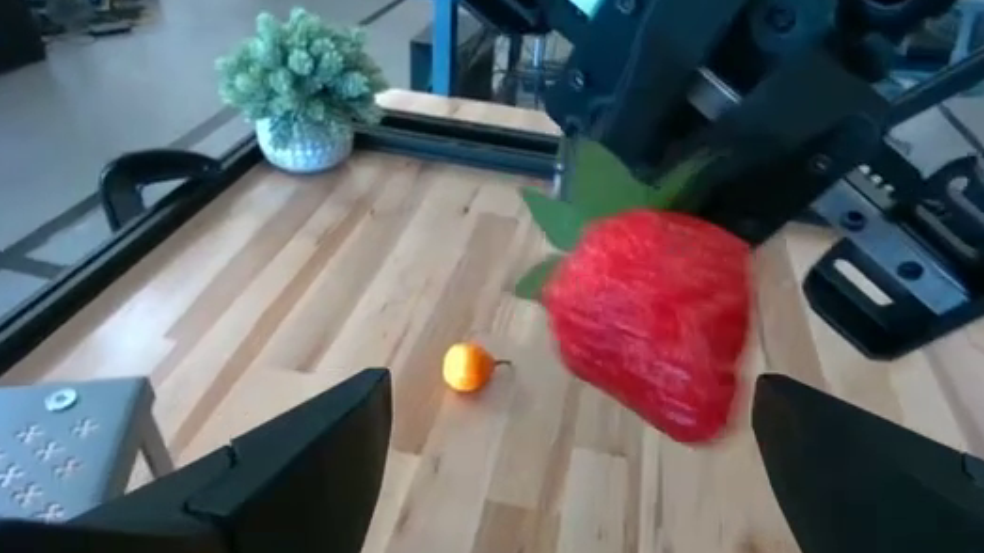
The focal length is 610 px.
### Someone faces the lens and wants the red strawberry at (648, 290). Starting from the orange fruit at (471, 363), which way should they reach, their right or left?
left

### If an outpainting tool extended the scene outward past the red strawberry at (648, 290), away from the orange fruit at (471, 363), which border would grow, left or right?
right

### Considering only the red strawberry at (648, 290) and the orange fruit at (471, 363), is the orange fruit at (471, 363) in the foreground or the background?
the background

